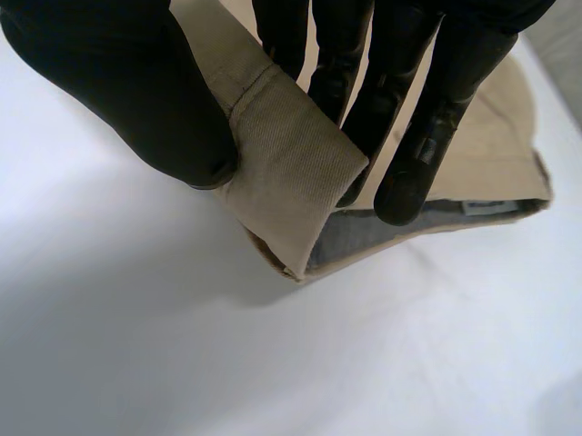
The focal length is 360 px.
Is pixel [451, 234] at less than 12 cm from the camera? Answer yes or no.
No

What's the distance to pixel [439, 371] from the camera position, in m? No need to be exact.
0.22

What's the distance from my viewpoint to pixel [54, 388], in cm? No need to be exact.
14

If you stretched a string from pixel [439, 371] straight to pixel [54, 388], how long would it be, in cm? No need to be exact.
21

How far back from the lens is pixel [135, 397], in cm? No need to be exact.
15

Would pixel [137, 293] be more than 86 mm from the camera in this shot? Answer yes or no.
Yes

